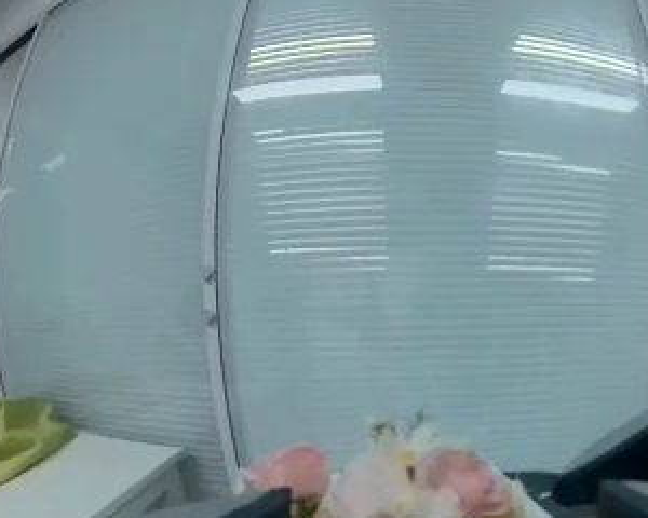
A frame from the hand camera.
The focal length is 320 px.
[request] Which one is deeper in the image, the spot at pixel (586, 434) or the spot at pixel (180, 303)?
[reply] the spot at pixel (180, 303)
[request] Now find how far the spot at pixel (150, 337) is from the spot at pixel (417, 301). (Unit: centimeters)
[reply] 69.1 centimetres
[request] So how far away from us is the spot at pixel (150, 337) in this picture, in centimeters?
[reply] 84.8 centimetres
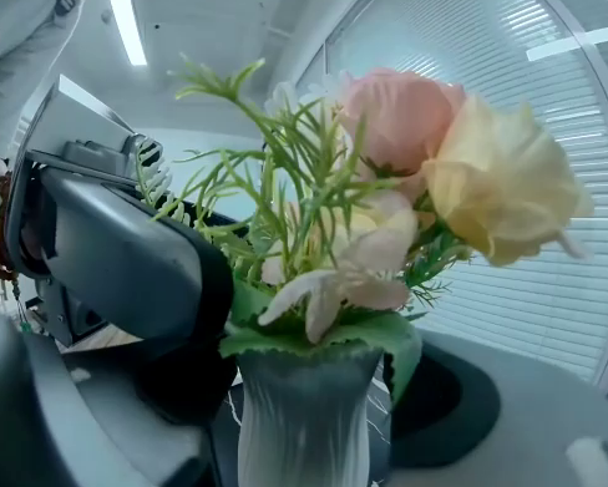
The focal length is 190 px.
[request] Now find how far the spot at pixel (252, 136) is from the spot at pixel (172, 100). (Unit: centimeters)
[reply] 150.4 centimetres
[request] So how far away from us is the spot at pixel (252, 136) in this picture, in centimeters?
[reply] 279.5 centimetres
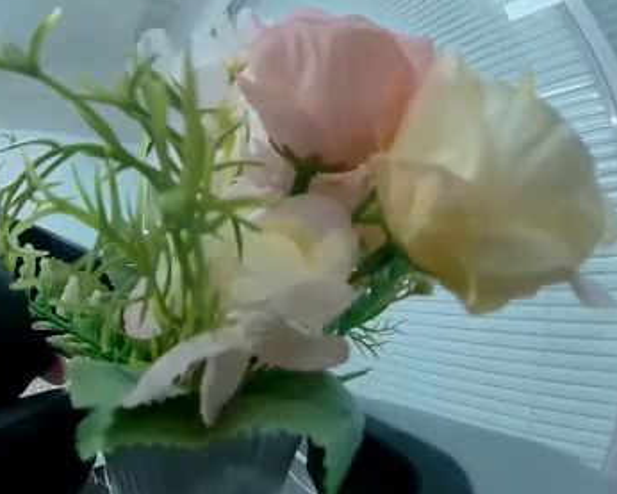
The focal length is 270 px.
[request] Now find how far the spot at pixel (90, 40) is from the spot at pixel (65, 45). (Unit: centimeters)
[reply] 30.4 centimetres
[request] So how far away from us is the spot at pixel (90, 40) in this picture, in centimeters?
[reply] 176.9 centimetres
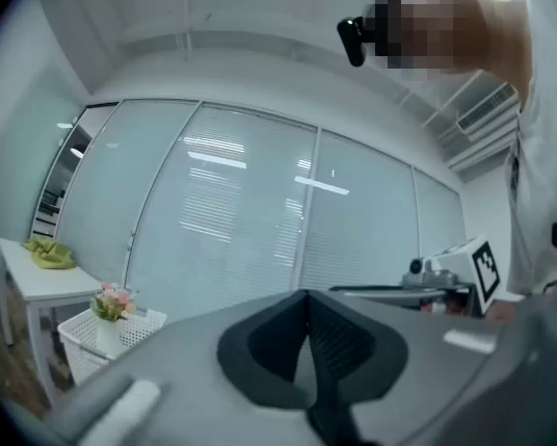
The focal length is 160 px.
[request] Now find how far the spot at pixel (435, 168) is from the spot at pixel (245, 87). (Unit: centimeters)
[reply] 236.1 centimetres
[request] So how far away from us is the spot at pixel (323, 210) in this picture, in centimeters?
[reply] 105.9 centimetres
